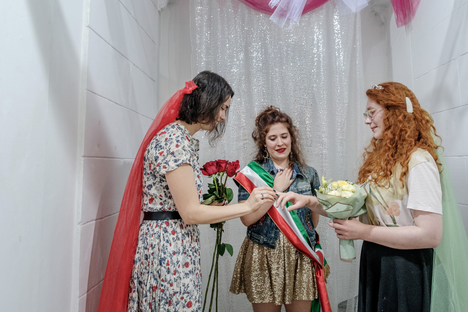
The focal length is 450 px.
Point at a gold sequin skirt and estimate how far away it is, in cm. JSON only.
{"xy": [274, 274], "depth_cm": 234.0}
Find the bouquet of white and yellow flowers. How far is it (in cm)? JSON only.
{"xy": [343, 207], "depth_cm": 192.3}
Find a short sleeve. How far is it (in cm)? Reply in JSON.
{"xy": [424, 188], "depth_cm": 184.5}
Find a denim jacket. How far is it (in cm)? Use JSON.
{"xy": [305, 214], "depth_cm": 249.9}
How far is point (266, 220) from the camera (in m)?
2.434
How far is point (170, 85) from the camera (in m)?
3.289
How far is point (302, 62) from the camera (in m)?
3.102
